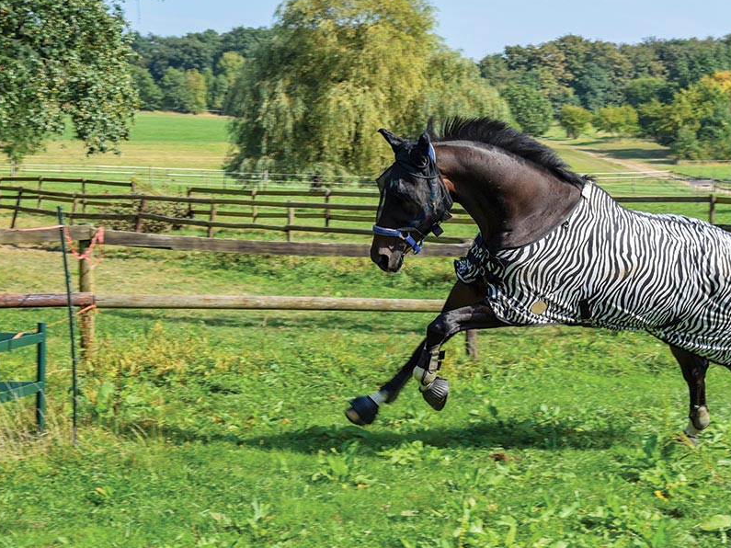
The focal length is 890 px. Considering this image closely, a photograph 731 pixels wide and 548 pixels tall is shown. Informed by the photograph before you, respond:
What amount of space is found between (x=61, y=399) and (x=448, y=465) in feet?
9.71

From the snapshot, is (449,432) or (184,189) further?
(184,189)

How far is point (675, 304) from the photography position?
570 cm

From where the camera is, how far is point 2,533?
4740mm

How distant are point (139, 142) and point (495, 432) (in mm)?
78752

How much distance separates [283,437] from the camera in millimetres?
6182

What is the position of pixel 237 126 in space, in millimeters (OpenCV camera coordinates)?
(-4458, -5184, 31457)

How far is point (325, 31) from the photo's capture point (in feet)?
98.2

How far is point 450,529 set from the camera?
4.61 meters

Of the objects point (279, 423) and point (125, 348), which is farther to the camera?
point (125, 348)

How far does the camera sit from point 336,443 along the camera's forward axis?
603 centimetres

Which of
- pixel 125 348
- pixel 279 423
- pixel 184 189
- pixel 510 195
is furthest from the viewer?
pixel 184 189

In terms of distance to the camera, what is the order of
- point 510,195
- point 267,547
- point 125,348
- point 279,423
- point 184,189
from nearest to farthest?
1. point 267,547
2. point 510,195
3. point 279,423
4. point 125,348
5. point 184,189

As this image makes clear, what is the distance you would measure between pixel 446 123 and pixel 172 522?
305cm

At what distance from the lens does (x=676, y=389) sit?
25.0ft

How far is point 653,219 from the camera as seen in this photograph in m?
5.78

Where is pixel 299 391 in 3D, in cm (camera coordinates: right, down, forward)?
(-54, 97, 741)

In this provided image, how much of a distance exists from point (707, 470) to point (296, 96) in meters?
25.7

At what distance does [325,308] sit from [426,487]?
2.77 m

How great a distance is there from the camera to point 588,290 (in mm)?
5508

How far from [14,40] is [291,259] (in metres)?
9.04

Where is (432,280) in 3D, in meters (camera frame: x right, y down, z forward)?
(1.09, 0.11, 14.35)

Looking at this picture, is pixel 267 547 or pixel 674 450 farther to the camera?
pixel 674 450
